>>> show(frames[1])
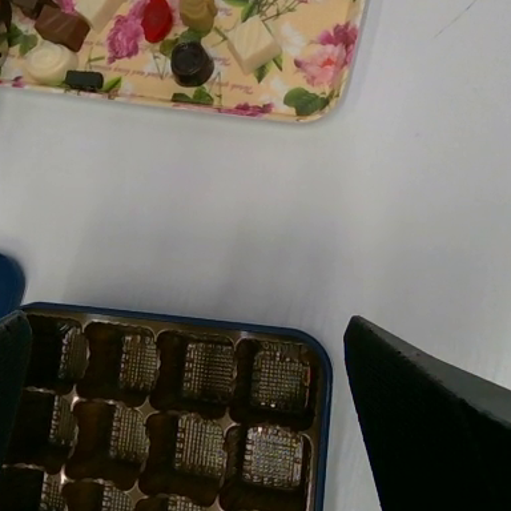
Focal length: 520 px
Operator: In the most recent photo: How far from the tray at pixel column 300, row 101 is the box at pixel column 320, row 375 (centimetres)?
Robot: 17.3 cm.
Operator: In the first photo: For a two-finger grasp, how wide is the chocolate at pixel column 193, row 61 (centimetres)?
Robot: 2.5 cm.
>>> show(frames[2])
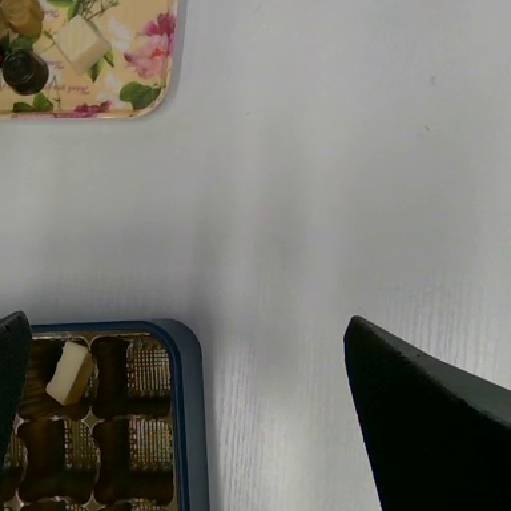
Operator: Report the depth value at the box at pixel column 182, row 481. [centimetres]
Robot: 24.9 cm.
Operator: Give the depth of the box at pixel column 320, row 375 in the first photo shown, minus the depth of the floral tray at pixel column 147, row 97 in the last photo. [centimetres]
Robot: -7.8 cm.
